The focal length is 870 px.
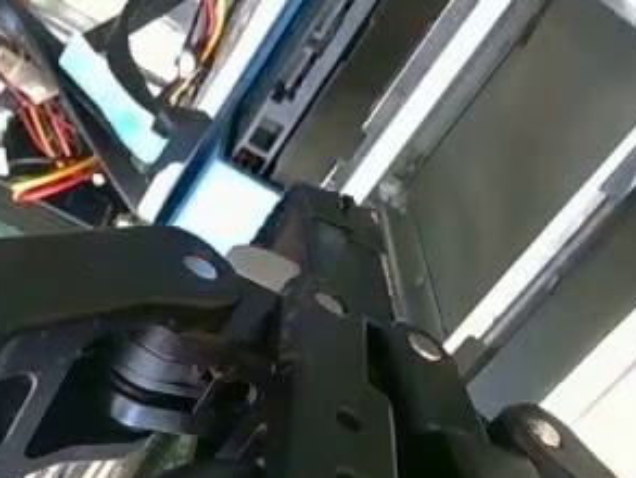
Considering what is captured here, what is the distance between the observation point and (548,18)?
1.043 ft

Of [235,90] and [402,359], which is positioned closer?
[402,359]

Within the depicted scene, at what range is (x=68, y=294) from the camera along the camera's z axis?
0.09 meters

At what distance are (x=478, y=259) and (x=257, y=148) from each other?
101 millimetres

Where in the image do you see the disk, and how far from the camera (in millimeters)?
(324,31), 188 millimeters

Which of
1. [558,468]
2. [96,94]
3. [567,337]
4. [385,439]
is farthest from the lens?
[567,337]

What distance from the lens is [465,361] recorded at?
208 millimetres

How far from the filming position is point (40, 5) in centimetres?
33.4

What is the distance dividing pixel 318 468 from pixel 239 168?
0.410ft

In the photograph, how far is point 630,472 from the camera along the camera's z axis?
1.487 feet

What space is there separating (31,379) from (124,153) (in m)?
0.19

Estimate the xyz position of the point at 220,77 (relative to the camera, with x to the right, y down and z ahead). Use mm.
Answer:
(-22, -37, 198)

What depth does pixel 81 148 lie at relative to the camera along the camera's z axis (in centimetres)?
28.4

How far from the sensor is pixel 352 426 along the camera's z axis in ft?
0.30

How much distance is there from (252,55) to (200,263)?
0.300ft

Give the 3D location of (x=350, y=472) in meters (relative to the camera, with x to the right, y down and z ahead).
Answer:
(0.003, 0.023, 0.083)

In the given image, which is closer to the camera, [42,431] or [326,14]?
[42,431]

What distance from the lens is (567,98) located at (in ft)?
0.87
